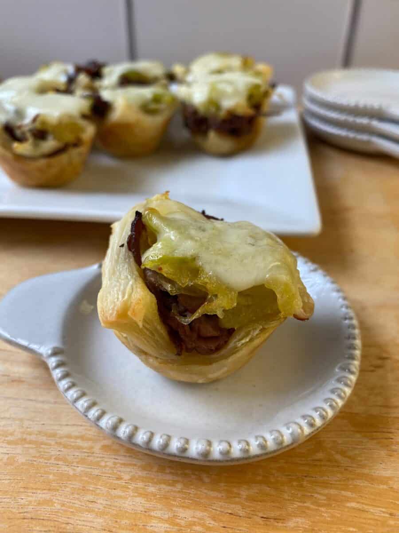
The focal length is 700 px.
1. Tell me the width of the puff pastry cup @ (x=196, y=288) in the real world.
7.0 cm
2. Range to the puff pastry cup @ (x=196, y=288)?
22.8 cm
